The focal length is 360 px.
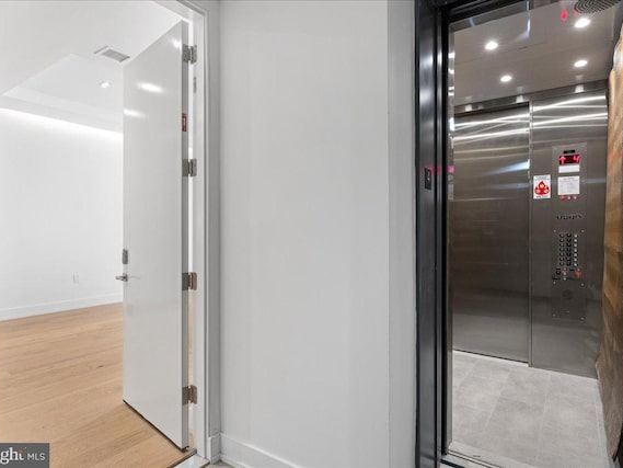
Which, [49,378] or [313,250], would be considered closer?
[313,250]

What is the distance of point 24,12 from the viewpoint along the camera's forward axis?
116 inches

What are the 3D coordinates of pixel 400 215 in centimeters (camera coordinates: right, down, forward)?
(39, -8, 155)

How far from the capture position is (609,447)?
202cm

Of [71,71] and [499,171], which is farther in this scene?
[71,71]

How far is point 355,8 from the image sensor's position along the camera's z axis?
156 centimetres

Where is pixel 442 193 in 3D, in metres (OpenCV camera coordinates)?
(0.73, -0.22, 1.94)

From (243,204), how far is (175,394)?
1.21 meters

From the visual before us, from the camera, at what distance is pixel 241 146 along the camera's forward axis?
201 centimetres

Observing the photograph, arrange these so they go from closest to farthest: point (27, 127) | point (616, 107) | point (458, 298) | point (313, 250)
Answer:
point (313, 250) → point (616, 107) → point (458, 298) → point (27, 127)

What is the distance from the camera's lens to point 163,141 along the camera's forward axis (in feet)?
7.41

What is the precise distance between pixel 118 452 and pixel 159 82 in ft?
7.35

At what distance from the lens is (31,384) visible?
3.07 metres

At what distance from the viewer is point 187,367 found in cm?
214

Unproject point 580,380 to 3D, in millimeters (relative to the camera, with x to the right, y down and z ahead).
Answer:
(2360, 1285, 3045)

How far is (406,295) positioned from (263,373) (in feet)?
2.88

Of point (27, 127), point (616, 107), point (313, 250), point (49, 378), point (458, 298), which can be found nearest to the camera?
point (313, 250)

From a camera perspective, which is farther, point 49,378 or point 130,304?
point 49,378

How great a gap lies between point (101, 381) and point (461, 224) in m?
3.76

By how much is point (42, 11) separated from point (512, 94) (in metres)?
4.14

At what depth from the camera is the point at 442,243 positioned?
1.94m

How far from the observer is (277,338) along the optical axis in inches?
72.6

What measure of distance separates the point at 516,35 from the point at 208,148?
2.22 metres
